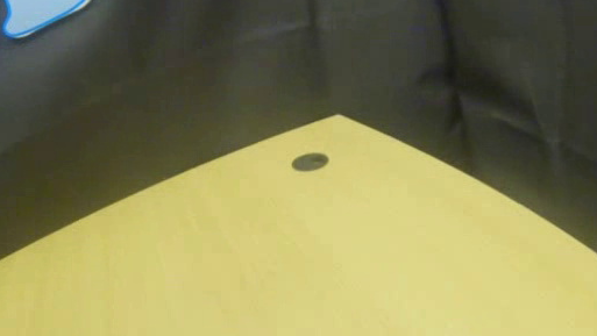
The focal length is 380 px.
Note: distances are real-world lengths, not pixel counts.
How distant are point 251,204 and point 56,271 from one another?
33.0 cm

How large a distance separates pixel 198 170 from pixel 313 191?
10.20 inches

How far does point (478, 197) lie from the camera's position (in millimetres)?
426

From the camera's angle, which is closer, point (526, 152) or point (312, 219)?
point (312, 219)

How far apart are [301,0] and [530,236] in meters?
0.563

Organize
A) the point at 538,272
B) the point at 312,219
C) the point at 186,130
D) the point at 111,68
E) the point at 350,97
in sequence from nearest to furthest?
the point at 538,272, the point at 312,219, the point at 111,68, the point at 186,130, the point at 350,97

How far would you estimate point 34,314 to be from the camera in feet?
1.246

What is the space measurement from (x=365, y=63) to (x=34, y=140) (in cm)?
61.6

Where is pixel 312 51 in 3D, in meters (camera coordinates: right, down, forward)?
(0.030, -0.253, 0.682)

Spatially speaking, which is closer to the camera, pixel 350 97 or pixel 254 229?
pixel 254 229

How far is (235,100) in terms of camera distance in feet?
2.172

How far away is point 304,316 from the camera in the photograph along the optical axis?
310mm

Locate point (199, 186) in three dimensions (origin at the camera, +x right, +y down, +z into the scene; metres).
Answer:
(-0.163, 0.032, 0.605)

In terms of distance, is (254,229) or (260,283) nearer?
(260,283)

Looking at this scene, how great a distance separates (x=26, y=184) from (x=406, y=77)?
74.7 centimetres

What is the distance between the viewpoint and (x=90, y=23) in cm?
49.4

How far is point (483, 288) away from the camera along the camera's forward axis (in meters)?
0.295

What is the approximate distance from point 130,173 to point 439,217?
518 mm

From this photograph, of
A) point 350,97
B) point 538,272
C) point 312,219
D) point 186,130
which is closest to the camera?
point 538,272

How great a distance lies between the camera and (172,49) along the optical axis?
1.891ft

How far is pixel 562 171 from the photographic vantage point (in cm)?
47.7

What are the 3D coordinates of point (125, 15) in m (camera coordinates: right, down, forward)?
(-0.261, -0.298, 0.515)

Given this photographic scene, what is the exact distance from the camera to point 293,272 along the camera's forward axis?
368 millimetres
